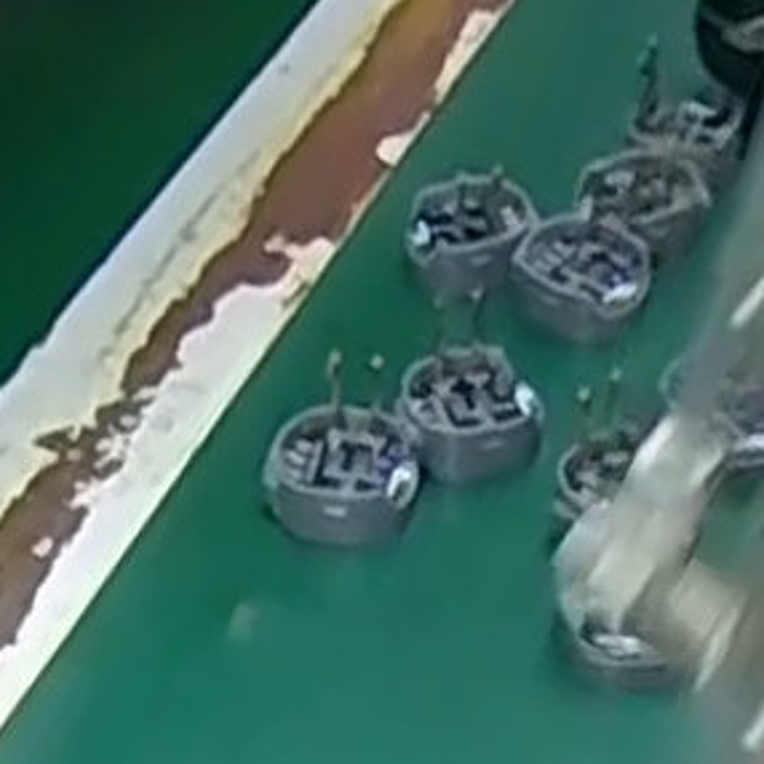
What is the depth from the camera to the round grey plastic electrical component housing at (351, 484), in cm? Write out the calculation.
Edges: (261, 476), (423, 476)
Real span parallel to the image plane ≈ 3.1 cm
Span in pixels = 423 − 261 = 162 px
Focal length ≈ 1890 px
Distance from the camera = focal length × real span ÷ span in pixels = 1890 × 3.1 ÷ 162 = 36.2 cm
